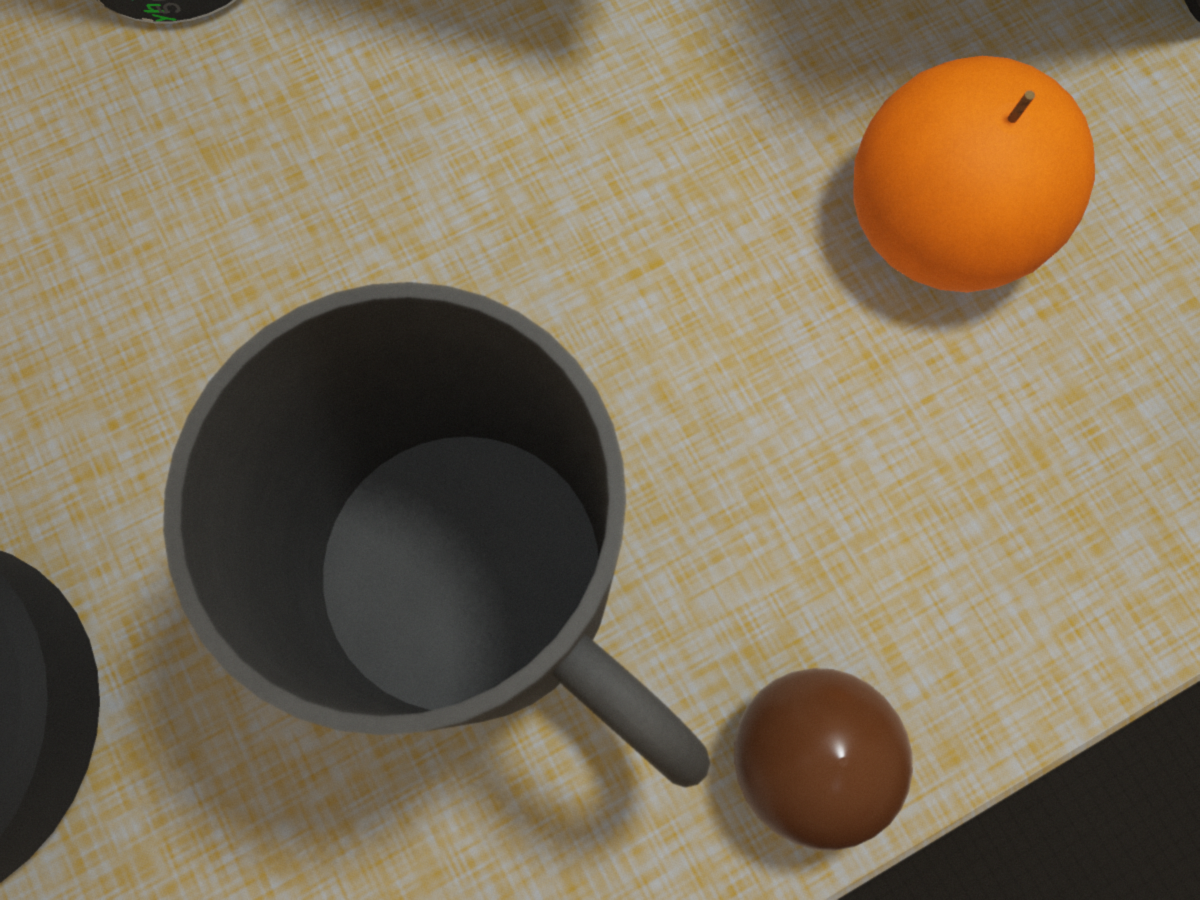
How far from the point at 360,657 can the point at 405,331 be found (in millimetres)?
106

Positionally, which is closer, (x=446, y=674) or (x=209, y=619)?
(x=209, y=619)

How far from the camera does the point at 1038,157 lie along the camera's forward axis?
25.1 cm

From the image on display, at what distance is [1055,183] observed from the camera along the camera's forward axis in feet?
0.832

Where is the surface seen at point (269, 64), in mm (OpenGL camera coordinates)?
(-104, 121, -318)

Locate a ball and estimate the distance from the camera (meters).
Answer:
(823, 759), 0.229 meters

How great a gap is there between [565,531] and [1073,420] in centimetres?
15.1

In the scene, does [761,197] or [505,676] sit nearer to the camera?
[505,676]

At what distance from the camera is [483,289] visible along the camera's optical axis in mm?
301

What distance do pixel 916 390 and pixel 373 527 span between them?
160mm

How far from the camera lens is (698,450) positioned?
29.0cm

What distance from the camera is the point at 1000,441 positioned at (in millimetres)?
292

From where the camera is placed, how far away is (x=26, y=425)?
288 millimetres

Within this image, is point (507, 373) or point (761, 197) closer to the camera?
point (507, 373)

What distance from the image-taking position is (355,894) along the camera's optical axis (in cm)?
25.9

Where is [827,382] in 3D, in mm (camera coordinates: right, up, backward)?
(66, 20, -295)

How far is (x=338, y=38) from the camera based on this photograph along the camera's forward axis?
0.321 meters

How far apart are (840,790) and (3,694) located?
194 mm
